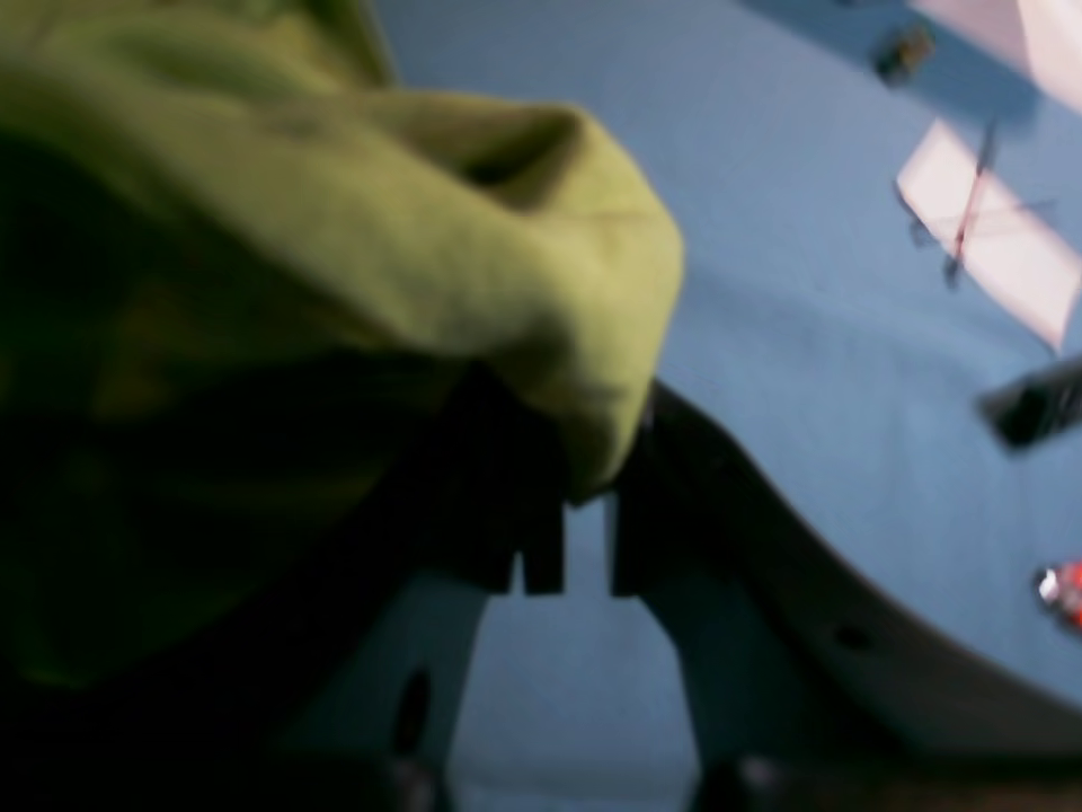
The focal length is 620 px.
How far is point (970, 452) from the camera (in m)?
0.318
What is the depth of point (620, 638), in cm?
22.3
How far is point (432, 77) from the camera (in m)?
0.258
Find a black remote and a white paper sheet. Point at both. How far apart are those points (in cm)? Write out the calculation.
Black remote: at (1081, 387), depth ≈ 33.0 cm
White paper sheet: at (992, 241), depth ≈ 38.0 cm
Gap across the image ≈ 9.3 cm
Depth gap = 38.0 - 33.0 = 5.0 cm
Distance = sqrt(gap across the image^2 + depth gap^2) = sqrt(9.3^2 + 5.0^2) = 10.6 cm
